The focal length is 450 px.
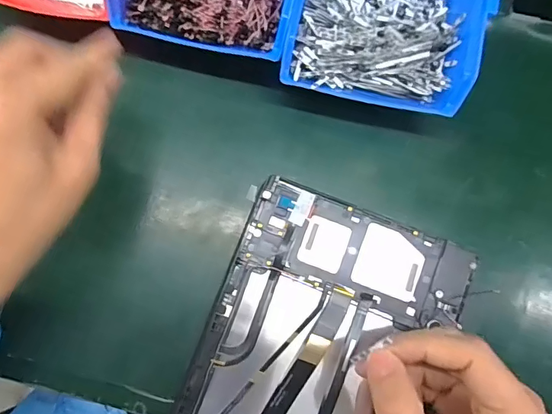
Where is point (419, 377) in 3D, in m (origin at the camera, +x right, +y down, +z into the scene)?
(0.082, 0.099, 0.267)

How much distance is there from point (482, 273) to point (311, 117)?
17.2 centimetres

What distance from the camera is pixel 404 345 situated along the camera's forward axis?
0.786 ft

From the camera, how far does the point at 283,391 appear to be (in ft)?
0.944

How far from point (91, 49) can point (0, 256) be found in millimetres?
124

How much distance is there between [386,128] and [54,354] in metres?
0.296

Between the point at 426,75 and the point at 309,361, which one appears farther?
the point at 426,75

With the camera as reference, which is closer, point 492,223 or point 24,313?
point 24,313

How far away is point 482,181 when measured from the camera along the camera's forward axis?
1.163ft

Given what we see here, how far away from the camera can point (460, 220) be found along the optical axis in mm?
349

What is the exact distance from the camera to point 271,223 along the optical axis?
0.304m

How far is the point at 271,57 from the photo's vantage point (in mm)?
304

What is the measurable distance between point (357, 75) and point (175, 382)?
25.0cm

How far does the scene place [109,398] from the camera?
0.996 ft

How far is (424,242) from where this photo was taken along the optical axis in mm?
312

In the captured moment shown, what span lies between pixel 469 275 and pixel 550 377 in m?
0.110

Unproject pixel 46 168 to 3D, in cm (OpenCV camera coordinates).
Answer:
(-11.6, -1.9, 21.9)

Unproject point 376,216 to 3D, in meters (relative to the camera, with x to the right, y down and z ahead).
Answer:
(0.067, 0.007, 0.310)

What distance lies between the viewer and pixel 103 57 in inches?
9.94

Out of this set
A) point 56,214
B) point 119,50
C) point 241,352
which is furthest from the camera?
point 241,352

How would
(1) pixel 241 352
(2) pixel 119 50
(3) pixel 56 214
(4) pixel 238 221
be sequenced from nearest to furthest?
1. (3) pixel 56 214
2. (2) pixel 119 50
3. (1) pixel 241 352
4. (4) pixel 238 221

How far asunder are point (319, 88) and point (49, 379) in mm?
275
